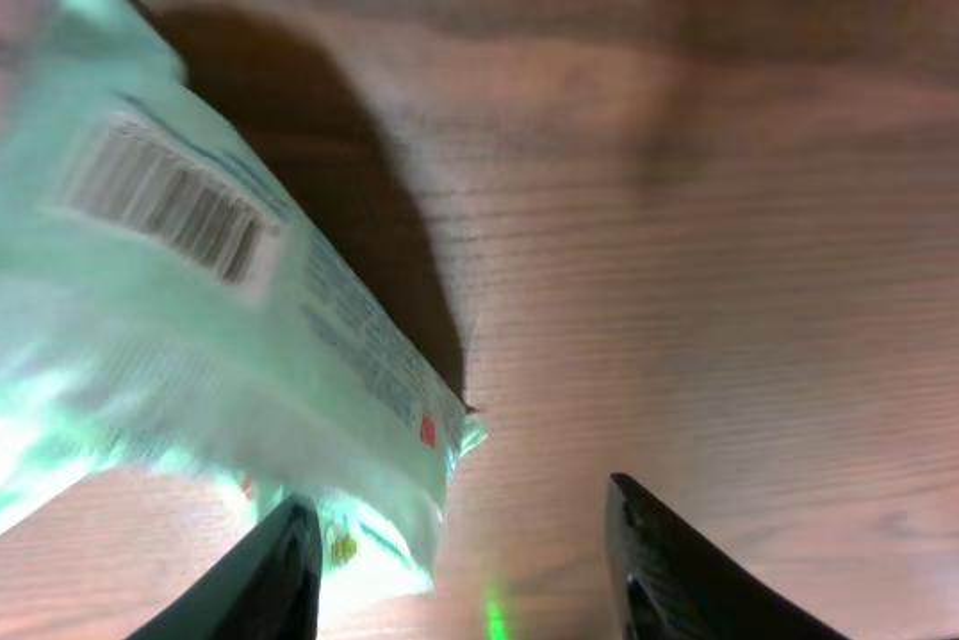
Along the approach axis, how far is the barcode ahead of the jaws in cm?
1.0

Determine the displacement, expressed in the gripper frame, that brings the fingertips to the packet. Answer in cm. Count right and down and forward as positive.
(-4.1, -3.7, +0.0)

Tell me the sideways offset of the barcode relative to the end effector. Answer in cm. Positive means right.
-4.3

